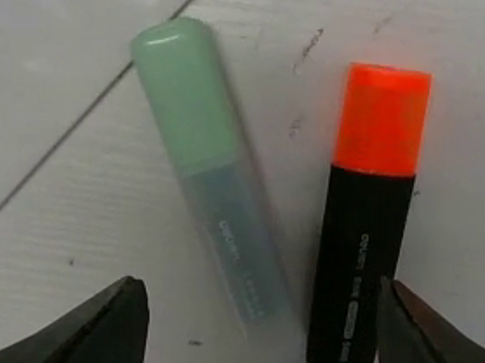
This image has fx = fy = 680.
### What width must the gripper clear to close on the green highlighter? Use millimetres. Leave out the unit.
23

### In this picture, how far from the camera is the green highlighter? Use millimetres. Leave out the unit.
200

### Give me a length estimate for the green highlighter. Use millimetres. Leave out the unit.
117

### What distance separates the orange-capped marker at (371, 179) from the camera? Use millimetres. Leave out the unit.
213

